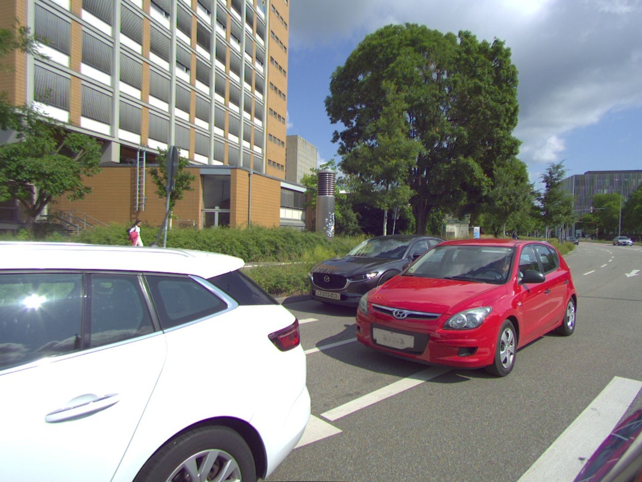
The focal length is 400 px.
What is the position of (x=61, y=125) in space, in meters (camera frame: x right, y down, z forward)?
(-4.10, -1.75, 6.10)

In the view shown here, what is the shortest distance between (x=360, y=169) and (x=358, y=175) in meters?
0.29

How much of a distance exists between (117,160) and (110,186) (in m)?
5.25

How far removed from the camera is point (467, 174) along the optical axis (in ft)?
101

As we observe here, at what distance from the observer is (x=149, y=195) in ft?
83.3

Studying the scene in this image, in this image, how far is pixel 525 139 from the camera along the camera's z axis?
32.1m

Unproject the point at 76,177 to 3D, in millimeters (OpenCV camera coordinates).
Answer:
(-13669, -3414, 21586)

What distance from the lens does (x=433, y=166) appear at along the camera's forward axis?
1279 inches

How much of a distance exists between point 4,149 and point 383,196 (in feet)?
70.4

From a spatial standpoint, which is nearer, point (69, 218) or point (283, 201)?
point (69, 218)

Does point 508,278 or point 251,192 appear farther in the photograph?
point 251,192

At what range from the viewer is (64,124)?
6.12 meters

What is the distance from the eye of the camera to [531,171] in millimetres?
33484

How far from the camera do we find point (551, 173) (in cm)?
3066

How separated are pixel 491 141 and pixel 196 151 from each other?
27.7m

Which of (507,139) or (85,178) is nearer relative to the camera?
(85,178)

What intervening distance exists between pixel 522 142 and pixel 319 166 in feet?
58.7

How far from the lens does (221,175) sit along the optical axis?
25415mm

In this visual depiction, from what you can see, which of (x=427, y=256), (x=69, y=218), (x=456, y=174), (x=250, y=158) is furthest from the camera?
(x=250, y=158)

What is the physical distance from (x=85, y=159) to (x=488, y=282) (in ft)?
77.7

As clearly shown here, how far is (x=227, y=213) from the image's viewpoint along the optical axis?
28.6m

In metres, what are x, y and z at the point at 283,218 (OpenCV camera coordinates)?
(-3.01, -1.70, 31.31)

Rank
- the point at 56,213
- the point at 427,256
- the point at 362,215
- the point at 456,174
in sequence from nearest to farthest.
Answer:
1. the point at 427,256
2. the point at 56,213
3. the point at 456,174
4. the point at 362,215
